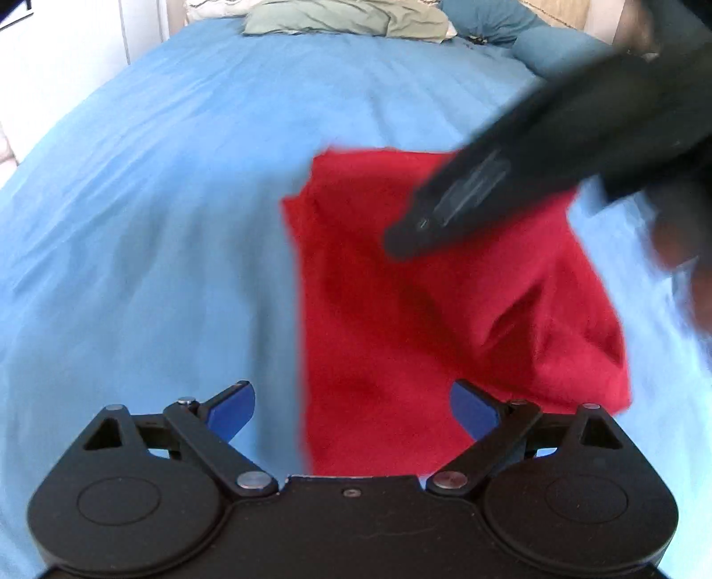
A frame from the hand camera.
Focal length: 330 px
the spot at (203, 101) depth (from camera):
35.9 cm
blue bedspread pixel:
(155, 200)
